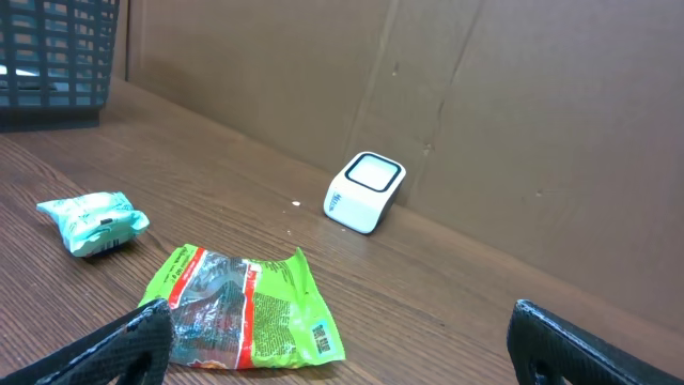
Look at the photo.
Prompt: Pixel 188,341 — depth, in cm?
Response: 26.0 centimeters

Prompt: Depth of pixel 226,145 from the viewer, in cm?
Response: 70.4 centimeters

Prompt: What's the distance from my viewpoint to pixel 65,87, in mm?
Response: 553 millimeters

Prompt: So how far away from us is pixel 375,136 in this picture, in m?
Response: 0.657 meters

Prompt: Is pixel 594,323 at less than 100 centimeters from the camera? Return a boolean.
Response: true

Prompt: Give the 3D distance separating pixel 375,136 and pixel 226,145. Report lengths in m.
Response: 0.303 meters

